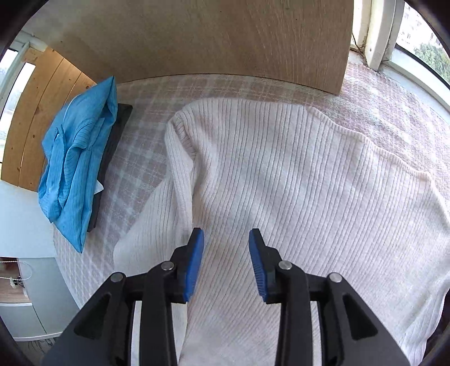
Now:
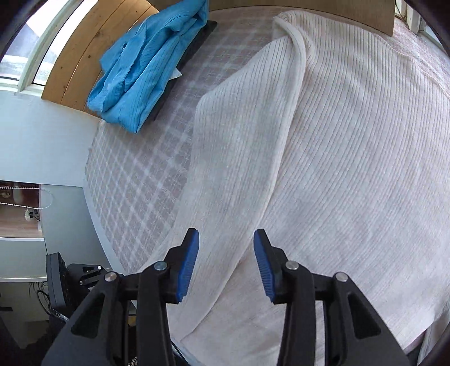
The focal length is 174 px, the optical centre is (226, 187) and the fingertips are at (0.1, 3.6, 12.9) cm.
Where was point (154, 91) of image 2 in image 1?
[84, 212]
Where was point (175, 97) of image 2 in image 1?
[104, 209]
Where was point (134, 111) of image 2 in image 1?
[73, 235]
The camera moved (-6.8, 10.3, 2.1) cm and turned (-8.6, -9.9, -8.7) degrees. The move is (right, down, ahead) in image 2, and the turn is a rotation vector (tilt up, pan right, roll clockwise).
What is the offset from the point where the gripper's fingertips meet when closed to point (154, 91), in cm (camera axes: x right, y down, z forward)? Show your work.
Same point in image 1: (84, 212)
Lens distortion: too large to triangulate
Depth by eye ≈ 20.2 cm
Right of the camera ≈ -10.1 cm
Down from the camera ≈ -13.6 cm
Offset = (right, down, depth) - fingertips = (-10.1, -13.6, 20.2) - (0.1, 3.6, 12.9) = (-10.2, -17.2, 7.3) cm
Between the fingers? no
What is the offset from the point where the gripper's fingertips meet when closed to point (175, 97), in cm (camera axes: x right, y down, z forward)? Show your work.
Same point in image 1: (104, 209)
Lens distortion: too large to triangulate
Depth by eye ≈ 21.9 cm
Right of the camera ≈ -7.4 cm
Down from the camera ≈ -13.0 cm
Offset = (right, down, depth) - fingertips = (-7.4, -13.0, 21.9) - (0.1, 3.6, 12.9) = (-7.5, -16.6, 9.0) cm
Between the fingers? no
